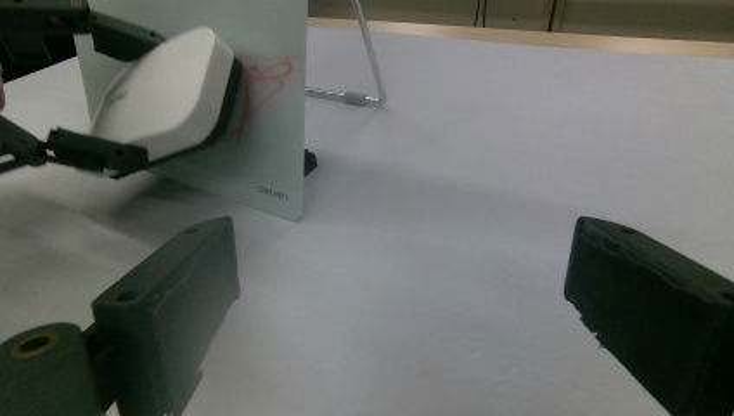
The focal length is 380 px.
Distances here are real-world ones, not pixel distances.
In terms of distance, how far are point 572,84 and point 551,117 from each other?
0.192ft

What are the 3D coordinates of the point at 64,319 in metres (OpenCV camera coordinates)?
(-0.149, 0.055, 0.184)

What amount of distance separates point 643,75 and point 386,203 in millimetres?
256

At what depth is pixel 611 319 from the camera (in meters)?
0.08

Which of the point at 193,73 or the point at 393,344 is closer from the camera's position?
the point at 393,344

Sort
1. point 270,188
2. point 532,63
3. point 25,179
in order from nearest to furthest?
point 270,188 → point 25,179 → point 532,63

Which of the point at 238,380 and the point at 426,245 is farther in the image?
the point at 426,245

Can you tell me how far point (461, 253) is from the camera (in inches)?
7.52

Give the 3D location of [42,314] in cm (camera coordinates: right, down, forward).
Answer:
(-16.3, 5.4, 18.8)

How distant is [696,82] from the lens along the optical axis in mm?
291

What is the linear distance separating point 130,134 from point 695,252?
0.922ft

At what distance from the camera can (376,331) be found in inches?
6.42

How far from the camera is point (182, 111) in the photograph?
173mm

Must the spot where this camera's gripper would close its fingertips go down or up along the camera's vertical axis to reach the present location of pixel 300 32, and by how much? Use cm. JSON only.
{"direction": "up", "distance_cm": 9.2}

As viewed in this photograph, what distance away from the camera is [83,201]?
25.9 cm

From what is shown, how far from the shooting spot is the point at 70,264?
0.21 meters

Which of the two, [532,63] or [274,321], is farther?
[532,63]

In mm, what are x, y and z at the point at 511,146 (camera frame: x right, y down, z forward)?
(99, -42, 256)

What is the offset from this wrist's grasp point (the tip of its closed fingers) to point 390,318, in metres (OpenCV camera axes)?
(0.002, 0.043, 0.055)

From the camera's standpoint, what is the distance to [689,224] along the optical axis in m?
0.19

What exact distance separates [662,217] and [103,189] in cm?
35.1

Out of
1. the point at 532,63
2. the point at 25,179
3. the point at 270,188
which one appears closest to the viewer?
the point at 270,188

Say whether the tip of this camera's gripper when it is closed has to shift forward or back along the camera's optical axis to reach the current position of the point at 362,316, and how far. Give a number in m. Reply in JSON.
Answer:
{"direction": "forward", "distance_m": 0.057}

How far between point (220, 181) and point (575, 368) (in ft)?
0.70

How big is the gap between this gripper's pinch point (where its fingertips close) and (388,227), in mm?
98

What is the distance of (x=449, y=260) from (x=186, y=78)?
0.514ft

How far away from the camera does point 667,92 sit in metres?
0.28
